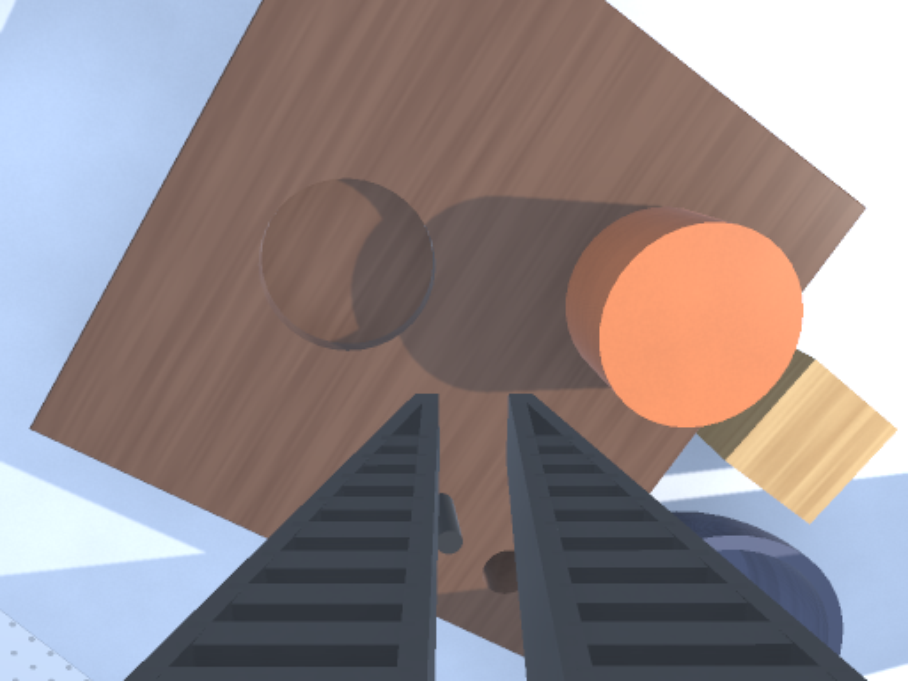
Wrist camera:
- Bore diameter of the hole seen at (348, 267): 38 millimetres
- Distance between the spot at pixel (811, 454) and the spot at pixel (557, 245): 88 millimetres
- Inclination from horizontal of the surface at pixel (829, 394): 0 degrees
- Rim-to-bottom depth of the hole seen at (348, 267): 5 millimetres
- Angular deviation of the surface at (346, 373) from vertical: 90 degrees
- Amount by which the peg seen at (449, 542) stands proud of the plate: 17 millimetres
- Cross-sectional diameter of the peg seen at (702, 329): 43 millimetres
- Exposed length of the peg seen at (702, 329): 24 millimetres
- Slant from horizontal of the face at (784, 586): 70 degrees
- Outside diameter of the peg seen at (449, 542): 6 millimetres
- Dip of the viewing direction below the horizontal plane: 71 degrees
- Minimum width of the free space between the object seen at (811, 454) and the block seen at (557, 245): 11 millimetres
